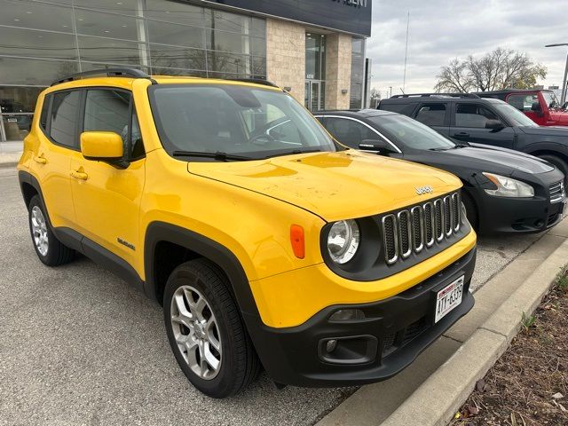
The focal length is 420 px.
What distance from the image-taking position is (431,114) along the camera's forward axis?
26.2ft

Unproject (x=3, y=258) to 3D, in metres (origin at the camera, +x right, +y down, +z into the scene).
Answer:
(-3.12, 0.51, 4.71)

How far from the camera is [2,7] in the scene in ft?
48.1

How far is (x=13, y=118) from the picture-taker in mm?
15297

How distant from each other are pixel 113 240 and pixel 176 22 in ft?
61.3

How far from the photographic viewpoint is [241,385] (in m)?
2.23

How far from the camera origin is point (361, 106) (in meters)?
29.4

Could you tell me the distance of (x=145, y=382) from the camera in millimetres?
2588

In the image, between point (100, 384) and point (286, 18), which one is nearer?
point (100, 384)

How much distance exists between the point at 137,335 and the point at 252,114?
186cm

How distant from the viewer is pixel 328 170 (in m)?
2.44

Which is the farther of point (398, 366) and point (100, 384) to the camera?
point (100, 384)

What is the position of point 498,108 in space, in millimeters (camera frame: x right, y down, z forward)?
(3836, -1867, 7566)

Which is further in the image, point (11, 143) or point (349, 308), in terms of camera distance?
point (11, 143)

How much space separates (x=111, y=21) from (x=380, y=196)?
18695 millimetres

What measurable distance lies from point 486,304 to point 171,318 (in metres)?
2.53

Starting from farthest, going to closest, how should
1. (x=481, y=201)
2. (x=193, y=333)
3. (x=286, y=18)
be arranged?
(x=286, y=18), (x=481, y=201), (x=193, y=333)

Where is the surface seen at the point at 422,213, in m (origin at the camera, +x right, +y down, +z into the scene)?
(0.74, 0.00, 2.27)

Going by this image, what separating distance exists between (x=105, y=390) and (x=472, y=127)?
24.1 feet

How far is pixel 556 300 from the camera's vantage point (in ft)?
11.4

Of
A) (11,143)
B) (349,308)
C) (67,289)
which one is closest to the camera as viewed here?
(349,308)

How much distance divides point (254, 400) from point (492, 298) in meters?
2.29

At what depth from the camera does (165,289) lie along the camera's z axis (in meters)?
2.54
